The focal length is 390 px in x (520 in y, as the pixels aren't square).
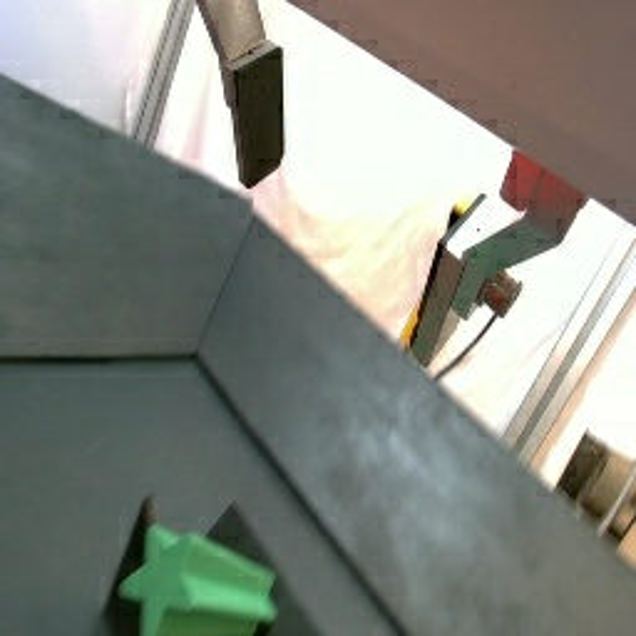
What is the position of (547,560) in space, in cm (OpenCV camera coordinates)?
(24.5, 18.6, 39.8)

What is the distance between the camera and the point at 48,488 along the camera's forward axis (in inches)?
11.49

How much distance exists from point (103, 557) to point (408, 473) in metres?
0.31

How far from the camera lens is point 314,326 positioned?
547 millimetres

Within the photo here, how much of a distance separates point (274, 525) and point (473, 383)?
33.5 cm

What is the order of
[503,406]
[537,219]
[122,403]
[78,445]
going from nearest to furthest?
[537,219] → [78,445] → [122,403] → [503,406]

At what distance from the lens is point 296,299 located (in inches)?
22.39

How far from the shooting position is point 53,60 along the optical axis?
807 millimetres

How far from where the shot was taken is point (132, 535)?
0.24 metres

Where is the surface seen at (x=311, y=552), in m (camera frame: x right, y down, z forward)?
(0.001, 0.178, 0.396)

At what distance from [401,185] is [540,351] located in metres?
0.27

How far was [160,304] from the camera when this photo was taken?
1.611 ft

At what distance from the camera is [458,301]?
0.11m

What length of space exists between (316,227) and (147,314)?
317 millimetres

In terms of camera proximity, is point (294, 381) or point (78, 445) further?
point (294, 381)

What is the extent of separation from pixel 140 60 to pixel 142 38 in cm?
3.9

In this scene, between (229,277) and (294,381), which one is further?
(229,277)

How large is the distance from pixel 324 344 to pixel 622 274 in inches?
14.57

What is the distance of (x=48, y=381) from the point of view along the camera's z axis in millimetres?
366

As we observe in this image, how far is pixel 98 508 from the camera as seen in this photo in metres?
0.30

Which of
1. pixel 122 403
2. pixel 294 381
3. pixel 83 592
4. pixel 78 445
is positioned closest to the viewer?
pixel 83 592

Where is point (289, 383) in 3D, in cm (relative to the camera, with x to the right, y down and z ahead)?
(-2.7, 6.1, 50.6)

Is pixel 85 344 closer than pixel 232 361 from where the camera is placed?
Yes
